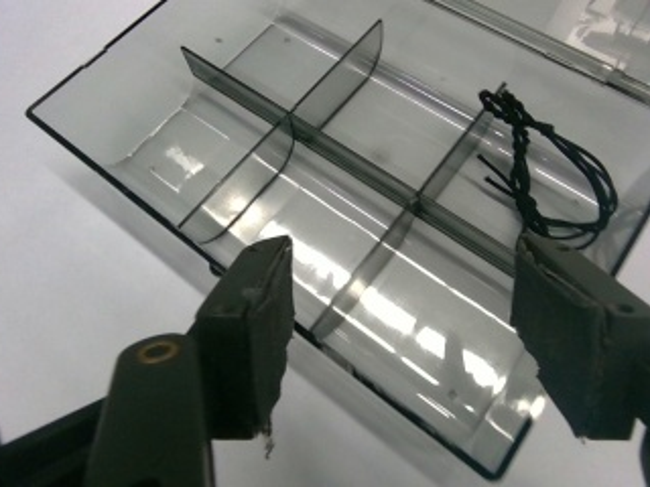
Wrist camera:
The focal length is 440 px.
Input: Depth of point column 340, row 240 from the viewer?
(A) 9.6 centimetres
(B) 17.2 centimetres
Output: (B)
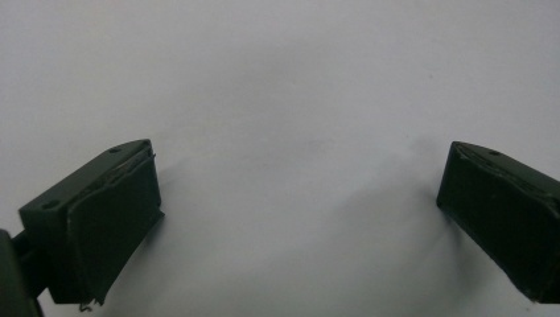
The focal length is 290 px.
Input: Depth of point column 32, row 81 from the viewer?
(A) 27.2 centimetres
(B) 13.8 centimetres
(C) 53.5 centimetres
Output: (B)
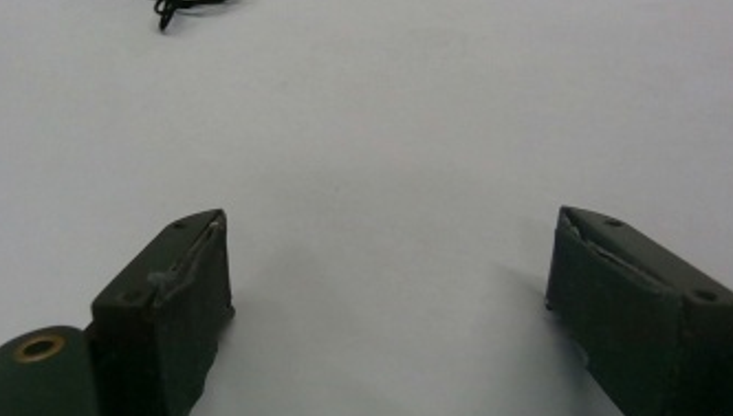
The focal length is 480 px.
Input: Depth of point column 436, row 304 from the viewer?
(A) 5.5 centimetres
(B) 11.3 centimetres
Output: (B)
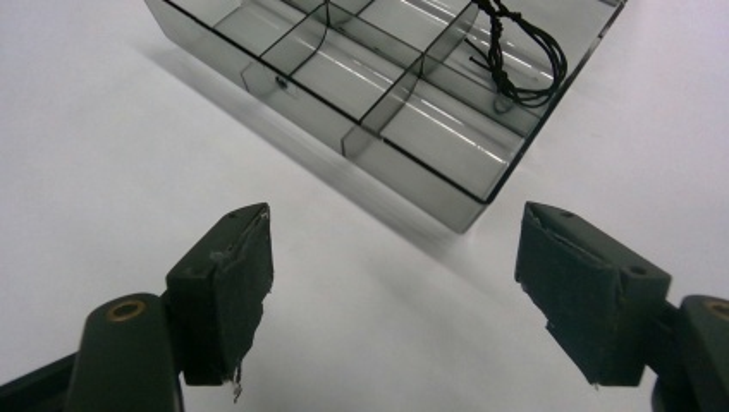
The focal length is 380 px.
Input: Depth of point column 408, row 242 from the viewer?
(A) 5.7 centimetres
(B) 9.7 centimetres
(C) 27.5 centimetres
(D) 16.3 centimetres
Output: (D)
